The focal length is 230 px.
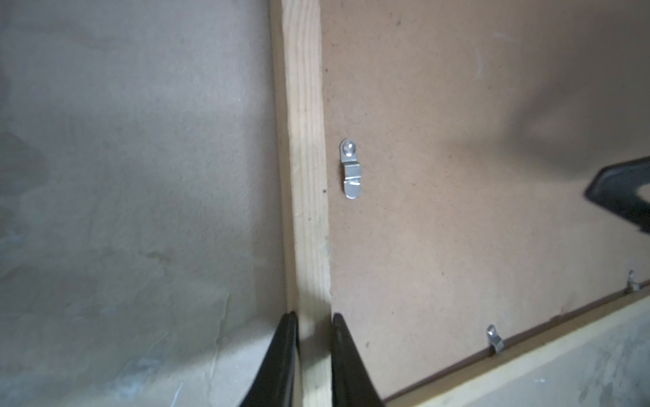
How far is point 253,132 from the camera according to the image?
10.0 cm

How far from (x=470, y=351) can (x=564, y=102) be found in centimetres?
16.9

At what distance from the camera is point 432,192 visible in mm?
124

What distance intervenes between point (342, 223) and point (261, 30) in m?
0.087

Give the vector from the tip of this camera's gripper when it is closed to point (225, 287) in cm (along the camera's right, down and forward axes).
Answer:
(-3.9, -1.3, 0.9)

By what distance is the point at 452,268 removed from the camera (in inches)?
5.22

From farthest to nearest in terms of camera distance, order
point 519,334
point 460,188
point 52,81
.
point 519,334 > point 460,188 > point 52,81

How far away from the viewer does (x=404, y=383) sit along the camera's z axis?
0.129 metres

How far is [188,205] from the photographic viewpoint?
0.095m

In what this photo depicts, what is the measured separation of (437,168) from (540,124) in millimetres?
90

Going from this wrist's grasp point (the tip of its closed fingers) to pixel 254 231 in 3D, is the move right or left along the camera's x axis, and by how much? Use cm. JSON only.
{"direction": "left", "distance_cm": 2.6}

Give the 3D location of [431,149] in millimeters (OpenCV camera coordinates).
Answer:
(64, -24, 122)

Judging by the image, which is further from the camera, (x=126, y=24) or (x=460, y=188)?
(x=460, y=188)

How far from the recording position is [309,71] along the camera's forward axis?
89 mm

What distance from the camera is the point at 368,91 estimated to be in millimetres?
109

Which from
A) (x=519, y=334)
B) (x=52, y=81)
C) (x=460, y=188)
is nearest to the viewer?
(x=52, y=81)

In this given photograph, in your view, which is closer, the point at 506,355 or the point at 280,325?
the point at 280,325

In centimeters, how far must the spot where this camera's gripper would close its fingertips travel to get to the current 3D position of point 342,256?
3.3

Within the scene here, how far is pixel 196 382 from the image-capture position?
0.103 m

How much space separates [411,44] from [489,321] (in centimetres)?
16.2

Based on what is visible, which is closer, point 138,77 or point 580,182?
point 138,77

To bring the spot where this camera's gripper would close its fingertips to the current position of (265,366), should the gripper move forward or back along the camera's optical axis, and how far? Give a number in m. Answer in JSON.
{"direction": "back", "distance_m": 0.027}

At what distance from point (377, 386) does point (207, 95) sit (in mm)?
160

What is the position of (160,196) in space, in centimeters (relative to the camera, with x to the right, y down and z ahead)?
(-6.1, 0.0, 9.2)

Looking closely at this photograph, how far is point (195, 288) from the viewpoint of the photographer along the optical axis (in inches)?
3.89

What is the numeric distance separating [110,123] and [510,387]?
0.280 m

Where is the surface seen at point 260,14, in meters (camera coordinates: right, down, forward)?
(-0.022, -0.072, 0.096)
